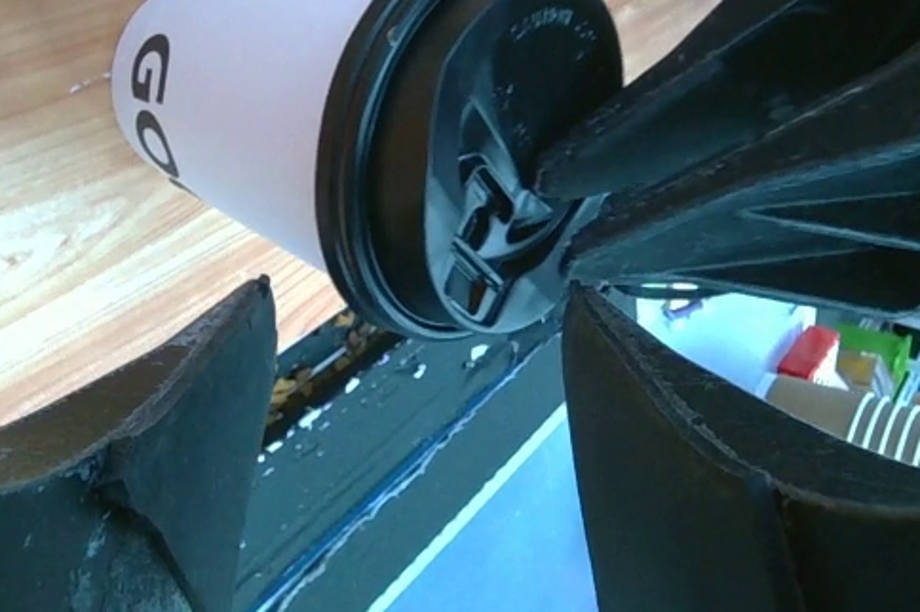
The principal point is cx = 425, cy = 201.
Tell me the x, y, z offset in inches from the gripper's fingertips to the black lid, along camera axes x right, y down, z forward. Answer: 0.5, -1.7, 0.3
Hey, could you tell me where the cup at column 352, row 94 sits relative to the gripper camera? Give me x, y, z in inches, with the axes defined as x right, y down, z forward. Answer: -0.5, -0.8, 6.0
